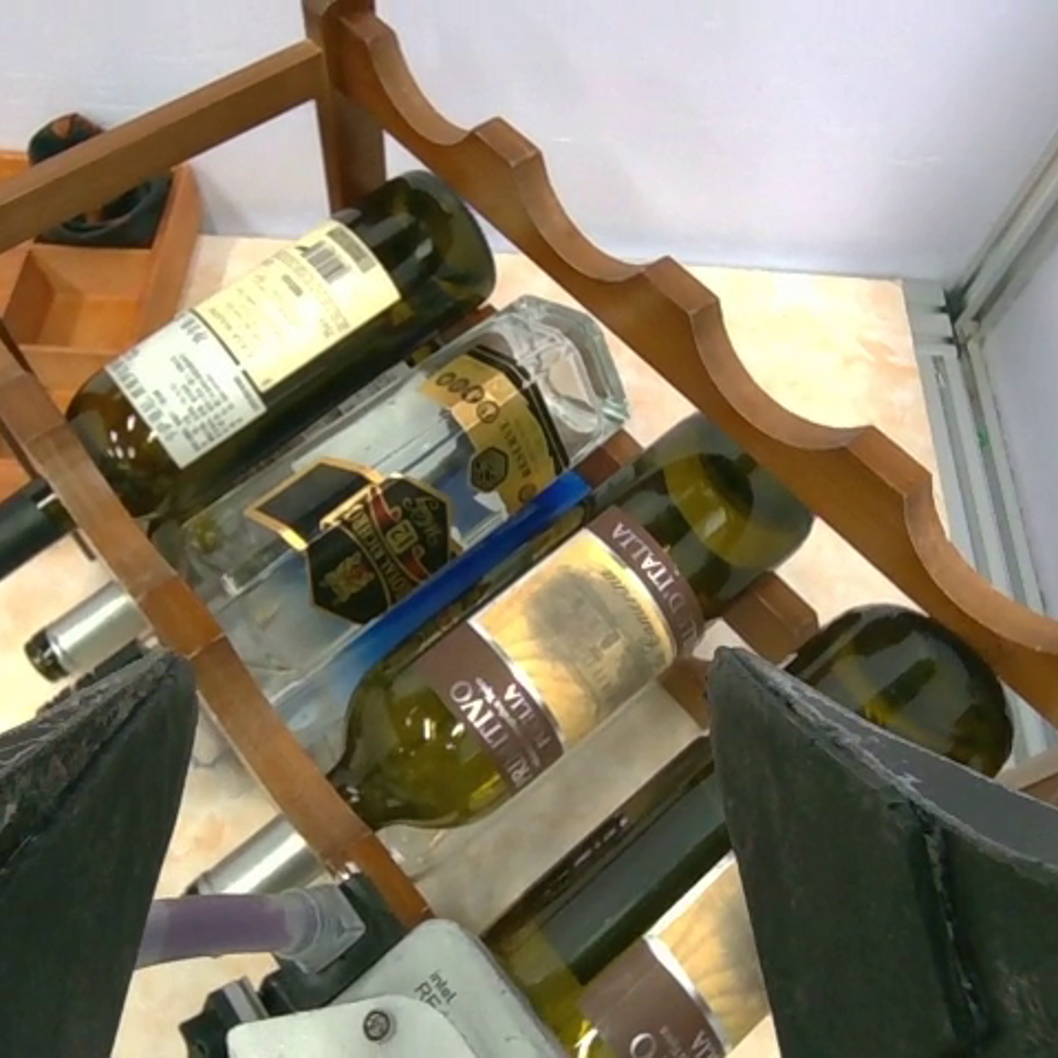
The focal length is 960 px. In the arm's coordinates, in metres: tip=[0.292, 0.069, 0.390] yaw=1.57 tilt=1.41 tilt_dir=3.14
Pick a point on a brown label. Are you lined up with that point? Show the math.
Brown label: pixel (463, 666)
Spot straight below the gripper: (448, 971)
Error right in the image ~ 0.004 m
Error up in the image ~ 0.081 m
Image right, in the arm's axes = (cos(yaw), sin(yaw)) = (cos(1.57), sin(1.57)) = (0.001, 1.000)
Image up, in the arm's axes = (-sin(yaw), cos(yaw)) = (-1.000, 0.001)
Move = error right * image right + error up * image up = 0.004 * (0.001, 1.000) + 0.081 * (-1.000, 0.001) = (-0.081, 0.004) m
New position = tip + move = (0.292, 0.069) + (-0.081, 0.004) = (0.211, 0.073) m
Distance to move = sqrt((-0.081)**2 + 0.004**2) = 0.081 m
Lined up (within 0.02 m)? 0.081 >= 0.02, so no
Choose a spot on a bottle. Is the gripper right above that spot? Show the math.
Bottle: pixel (393, 486)
Spot straight below the gripper: (448, 971)
Error right in the image ~ -0.024 m
Error up in the image ~ 0.153 m
Image right, in the arm's axes = (cos(yaw), sin(yaw)) = (cos(1.57), sin(1.57)) = (0.001, 1.000)
Image up, in the arm's axes = (-sin(yaw), cos(yaw)) = (-1.000, 0.001)
Move = error right * image right + error up * image up = -0.024 * (0.001, 1.000) + 0.153 * (-1.000, 0.001) = (-0.153, -0.024) m
New position = tip + move = (0.292, 0.069) + (-0.153, -0.024) = (0.139, 0.045) m
Distance to move = sqrt((-0.153)**2 + (-0.024)**2) = 0.155 m
Lined up (within 0.02 m)? 0.155 >= 0.02, so no
